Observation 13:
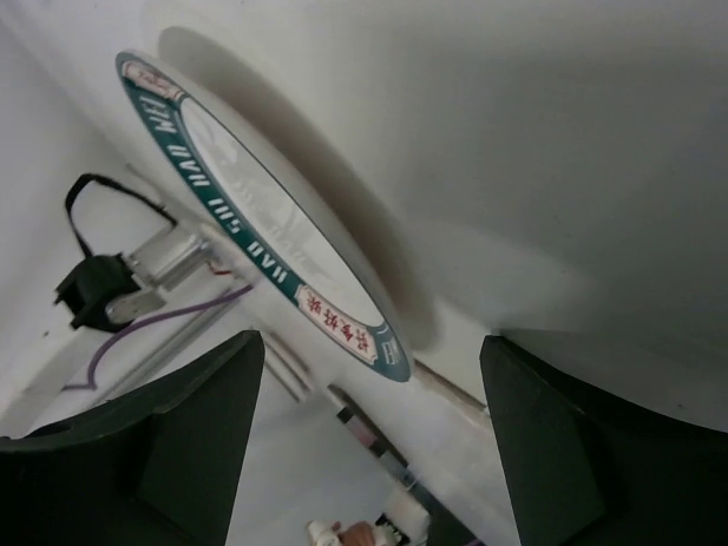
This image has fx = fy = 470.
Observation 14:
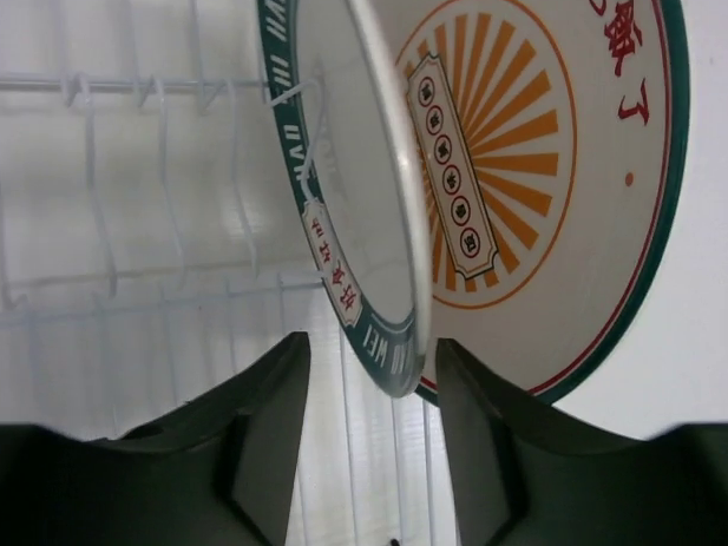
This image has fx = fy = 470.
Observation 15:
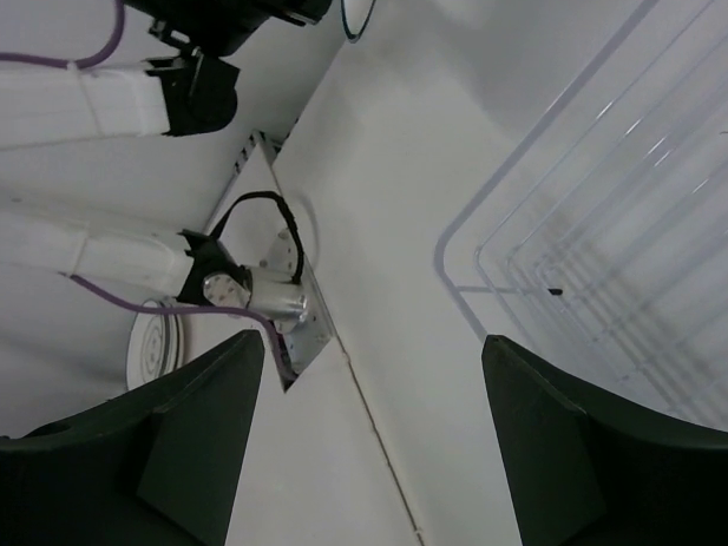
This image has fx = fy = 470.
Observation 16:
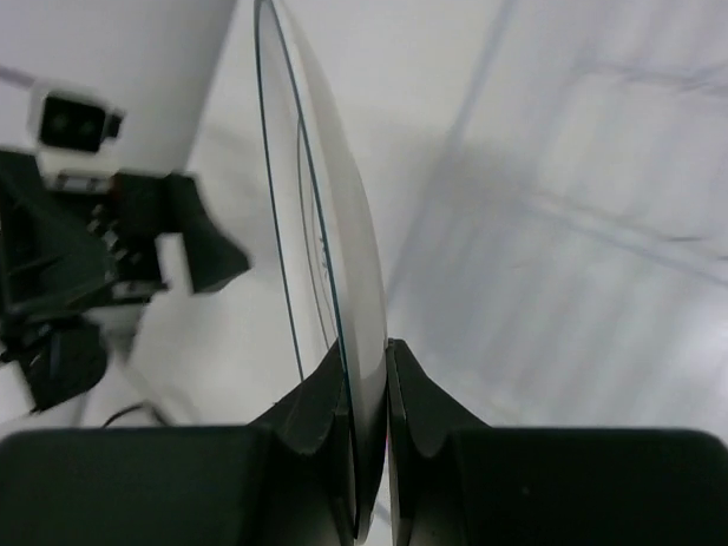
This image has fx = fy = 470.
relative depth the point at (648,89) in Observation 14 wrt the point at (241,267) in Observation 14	-17 centimetres
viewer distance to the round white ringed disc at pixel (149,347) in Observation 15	93 centimetres
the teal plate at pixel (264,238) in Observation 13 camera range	28 centimetres
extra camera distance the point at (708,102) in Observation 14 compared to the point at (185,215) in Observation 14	12 centimetres
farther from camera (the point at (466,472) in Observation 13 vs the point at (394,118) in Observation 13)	the point at (466,472) in Observation 13
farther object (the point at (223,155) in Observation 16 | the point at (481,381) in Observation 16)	the point at (223,155) in Observation 16
